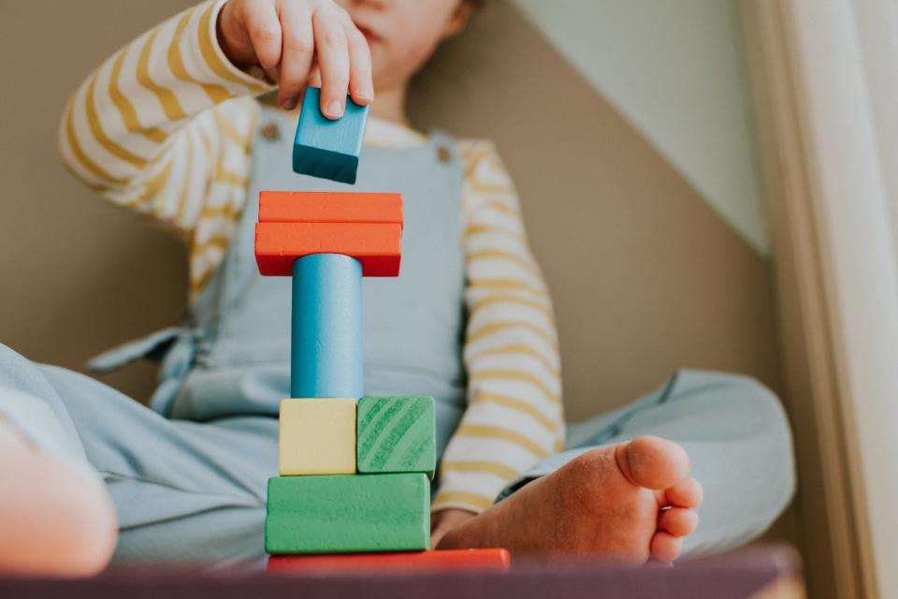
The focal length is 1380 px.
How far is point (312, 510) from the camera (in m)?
0.50
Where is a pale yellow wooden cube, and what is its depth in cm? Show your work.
Position in the image: (317, 437)
Endpoints: (279, 471), (354, 403)
Size in the image = √((354 - 279)² + (471 - 403)²) = 101 px
True size ≈ 3.8 cm
Distance from the camera = focal length × true size / size in the image = 1380 × 3.8 / 101 = 51.9 cm
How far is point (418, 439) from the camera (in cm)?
51.7
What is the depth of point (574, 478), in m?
0.58
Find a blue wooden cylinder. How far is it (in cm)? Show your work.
Position in the image: (327, 327)
Endpoints: (325, 396), (327, 254)
Size in the image = √((327 - 325)² + (396 - 254)²) = 142 px
True size ≈ 5.6 cm
Distance from the camera = focal length × true size / size in the image = 1380 × 5.6 / 142 = 54.4 cm
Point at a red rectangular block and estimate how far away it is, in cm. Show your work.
Position in the image: (393, 562)
Endpoints: (267, 567), (511, 560)
Size in the image = √((511 - 267)² + (567 - 560)²) = 244 px
True size ≈ 8.7 cm
Distance from the camera = focal length × true size / size in the image = 1380 × 8.7 / 244 = 49.2 cm
